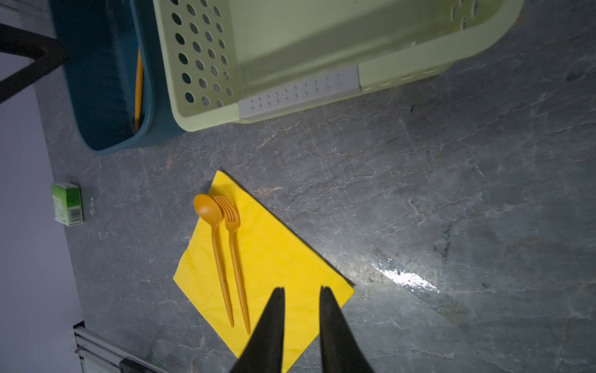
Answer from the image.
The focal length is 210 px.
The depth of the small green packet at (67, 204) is 41 cm.
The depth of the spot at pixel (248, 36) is 22 cm.
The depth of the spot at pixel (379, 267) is 20 cm.
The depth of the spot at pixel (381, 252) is 20 cm.
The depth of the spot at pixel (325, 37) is 19 cm.
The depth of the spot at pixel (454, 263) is 17 cm.
